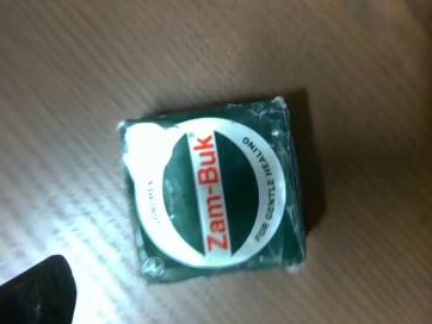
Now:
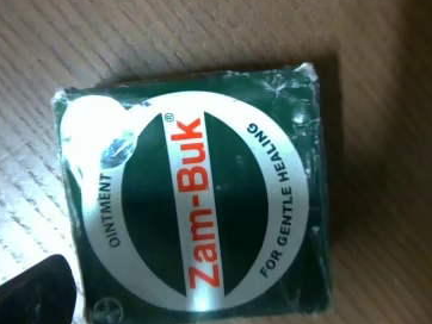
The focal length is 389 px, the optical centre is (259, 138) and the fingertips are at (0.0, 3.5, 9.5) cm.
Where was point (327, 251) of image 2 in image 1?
[300, 222]
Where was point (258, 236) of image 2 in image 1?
[252, 213]
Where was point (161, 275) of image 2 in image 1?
[189, 241]
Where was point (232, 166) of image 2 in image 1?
[233, 166]
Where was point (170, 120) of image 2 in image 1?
[192, 137]
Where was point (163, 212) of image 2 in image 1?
[189, 198]
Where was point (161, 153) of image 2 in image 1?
[187, 159]
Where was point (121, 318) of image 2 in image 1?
[162, 271]
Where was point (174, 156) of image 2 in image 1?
[195, 161]
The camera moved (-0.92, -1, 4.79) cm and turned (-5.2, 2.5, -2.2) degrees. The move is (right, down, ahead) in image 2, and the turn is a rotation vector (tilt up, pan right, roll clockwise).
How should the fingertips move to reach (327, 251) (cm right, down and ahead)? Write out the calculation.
Same point in image 1: (300, 222)
Lens distortion: small
Corrected for the turn = (300, 222) rotated by (5.2, -2.5, 2.2) degrees = (280, 187)
Parallax in y = 187 - 251 = -64 px
Pixels from centre = 187 - 138 = 49 px
Depth = (focal length * move down - pixels from centre * move ahead) / parallax = (389 * (-1) - 49 * 4.79) / (-64) = (-389 - 234.71) / (-64) = -623.71 / (-64) = 9.7 cm
Right of the camera = (x - centre x) * depth / focal length = (327 - 259) * 9.7 / 389 = 1.7 cm
Down from the camera = (y - centre y) * depth / focal length = (251 - 138) * 9.7 / 389 = 2.8 cm
From the fingertips = (right, down, depth) - fingertips = (1.7, 2.8, 9.7) - (0.0, 3.5, 9.5) = (1.7, -0.7, 0.2) cm
Is that point where the fingertips would close? maybe
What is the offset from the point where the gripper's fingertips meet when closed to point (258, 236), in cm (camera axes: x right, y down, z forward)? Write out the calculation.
Same point in image 1: (252, 213)
Lens distortion: small
Corrected for the turn = (252, 213) rotated by (5.2, -2.5, 2.2) degrees = (233, 176)
Parallax in y = 176 - 236 = -60 px
Pixels from centre = 176 - 138 = 38 px
Depth = (focal length * move down - pixels from centre * move ahead) / parallax = (389 * (-1) - 38 * 4.79) / (-60) = (-389 - 182.02) / (-60) = -571.02 / (-60) = 9.5 cm
Right of the camera = (x - centre x) * depth / focal length = (258 - 259) * 9.5 / 389 = 0.0 cm
Down from the camera = (y - centre y) * depth / focal length = (236 - 138) * 9.5 / 389 = 2.4 cm
From the fingertips = (right, down, depth) - fingertips = (0.0, 2.4, 9.5) - (0.0, 3.5, 9.5) = (0.0, -1.1, 0.0) cm
Is that point where the fingertips would close? yes
